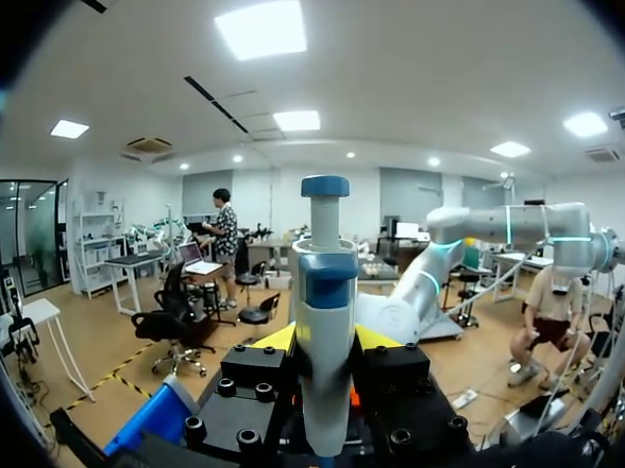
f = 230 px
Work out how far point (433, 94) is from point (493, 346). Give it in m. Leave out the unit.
2.80
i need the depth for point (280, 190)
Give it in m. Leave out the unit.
5.29
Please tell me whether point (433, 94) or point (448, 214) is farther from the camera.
point (433, 94)
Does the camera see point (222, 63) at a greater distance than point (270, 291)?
Nope
